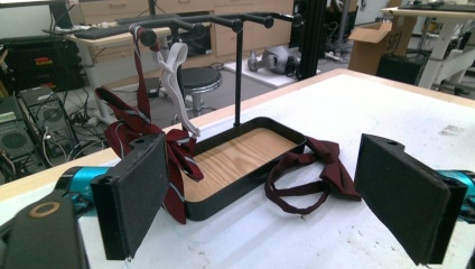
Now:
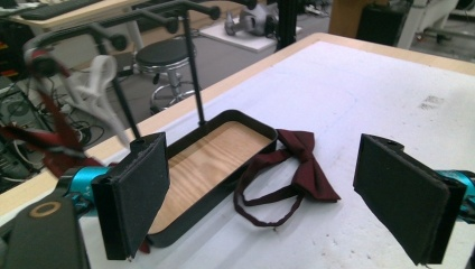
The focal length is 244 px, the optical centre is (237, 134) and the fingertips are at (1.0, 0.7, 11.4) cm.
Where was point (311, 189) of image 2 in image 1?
[338, 184]
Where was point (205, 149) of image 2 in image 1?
[238, 147]
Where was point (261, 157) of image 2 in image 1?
[291, 154]
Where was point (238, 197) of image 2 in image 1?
[269, 186]
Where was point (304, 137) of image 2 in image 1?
[330, 145]
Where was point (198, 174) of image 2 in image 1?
[231, 165]
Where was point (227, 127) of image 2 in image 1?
[258, 132]
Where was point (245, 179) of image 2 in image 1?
[276, 173]
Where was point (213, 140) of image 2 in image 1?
[245, 141]
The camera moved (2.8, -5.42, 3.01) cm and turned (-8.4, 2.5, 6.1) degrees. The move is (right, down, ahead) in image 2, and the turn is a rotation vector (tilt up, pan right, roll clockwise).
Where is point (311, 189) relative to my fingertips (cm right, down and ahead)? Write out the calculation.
Same point in image 1: (338, 184)
Lens distortion: small
With the camera's turn undone = (338, 184) rotated by (8.4, -2.5, -6.1) degrees = (327, 137)
Disparity in y = 137 - 189 = -52 px
Pixels from centre = 137 - 134 = 3 px
Depth = (focal length × move down - pixels from centre × move ahead) / disparity = (244 × (-5.42) - 3 × 3.01) / (-52) = (-1322.48 - 9.03) / (-52) = -1331.51 / (-52) = 25.6 cm
Right of the camera = (x - centre x) × depth / focal length = (311 - 237) × 25.6 / 244 = 7.8 cm
Down from the camera = (y - centre y) × depth / focal length = (189 - 134) × 25.6 / 244 = 5.8 cm
Offset = (right, down, depth) - fingertips = (7.8, 5.8, 25.6) - (1.0, 0.7, 11.4) = (6.8, 5.1, 14.2) cm
If I closed now, would that point be between the fingertips? no
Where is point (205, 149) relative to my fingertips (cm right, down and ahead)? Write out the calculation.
Same point in image 1: (238, 147)
Lens distortion: small
With the camera's turn undone = (238, 147) rotated by (8.4, -2.5, -6.1) degrees = (227, 112)
Disparity in y = 112 - 149 = -37 px
Pixels from centre = 112 - 134 = -22 px
Depth = (focal length × move down - pixels from centre × move ahead) / disparity = (244 × (-5.42) - (-22) × 3.01) / (-37) = (-1322.48 - (-66.22)) / (-37) = -1256.26 / (-37) = 34.0 cm
Right of the camera = (x - centre x) × depth / focal length = (205 - 237) × 34.0 / 244 = -4.5 cm
Down from the camera = (y - centre y) × depth / focal length = (149 - 134) × 34.0 / 244 = 2.1 cm
Offset = (right, down, depth) - fingertips = (-4.5, 2.1, 34.0) - (1.0, 0.7, 11.4) = (-5.5, 1.4, 22.6) cm
If I closed now, would that point be between the fingertips? no
